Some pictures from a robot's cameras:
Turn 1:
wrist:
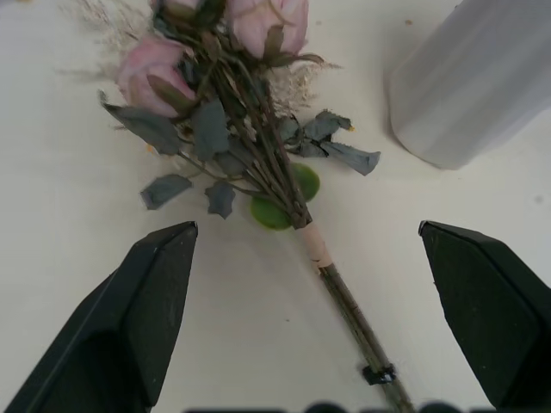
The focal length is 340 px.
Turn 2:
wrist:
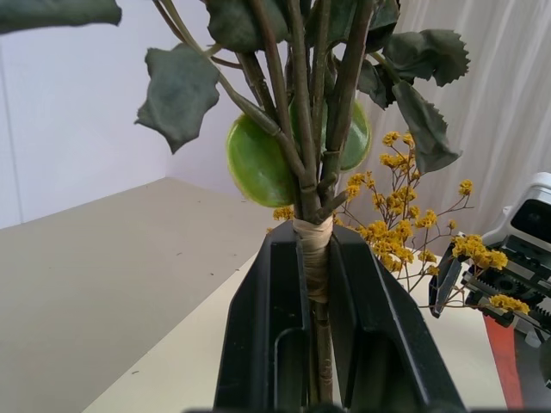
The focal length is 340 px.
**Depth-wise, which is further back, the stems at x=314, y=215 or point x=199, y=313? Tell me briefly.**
The farther one is point x=199, y=313.

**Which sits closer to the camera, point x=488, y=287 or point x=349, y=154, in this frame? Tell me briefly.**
That would be point x=349, y=154.

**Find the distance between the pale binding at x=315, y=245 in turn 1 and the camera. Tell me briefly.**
It's about 0.186 m away.

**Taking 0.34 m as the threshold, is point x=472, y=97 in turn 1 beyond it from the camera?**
No

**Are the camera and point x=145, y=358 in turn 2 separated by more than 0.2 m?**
Yes

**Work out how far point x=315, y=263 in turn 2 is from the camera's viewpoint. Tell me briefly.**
The depth is 0.090 m.

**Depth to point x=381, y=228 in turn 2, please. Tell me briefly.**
Around 0.223 m.

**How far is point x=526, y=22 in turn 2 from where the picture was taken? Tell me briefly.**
1.136 m or so.

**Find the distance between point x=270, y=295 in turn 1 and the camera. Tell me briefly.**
That's 0.184 m.

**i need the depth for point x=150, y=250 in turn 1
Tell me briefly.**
Roughly 0.074 m.

